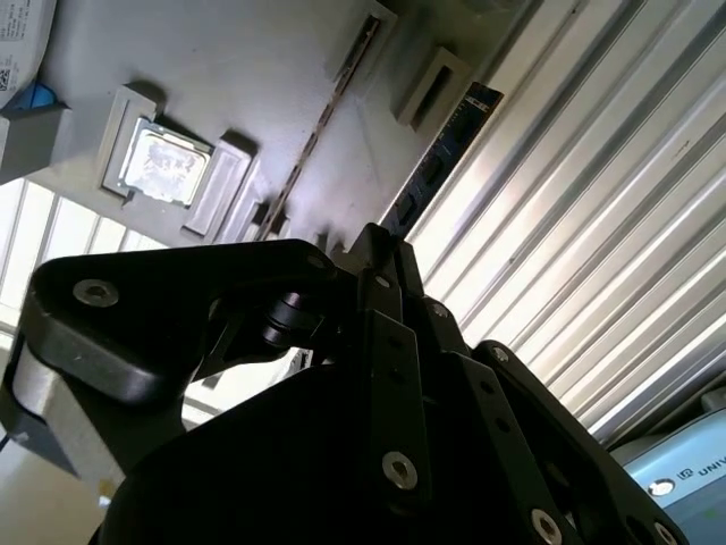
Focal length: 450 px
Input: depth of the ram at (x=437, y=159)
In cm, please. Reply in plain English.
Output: It's roughly 15.0 centimetres from the lens.
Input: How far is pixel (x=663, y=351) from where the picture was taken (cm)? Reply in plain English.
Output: Close to 29.3 centimetres.
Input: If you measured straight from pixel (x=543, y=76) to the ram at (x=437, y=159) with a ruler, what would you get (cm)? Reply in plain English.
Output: 10.4 centimetres or so.
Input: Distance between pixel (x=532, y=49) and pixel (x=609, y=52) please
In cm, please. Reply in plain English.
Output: ~3.6 centimetres
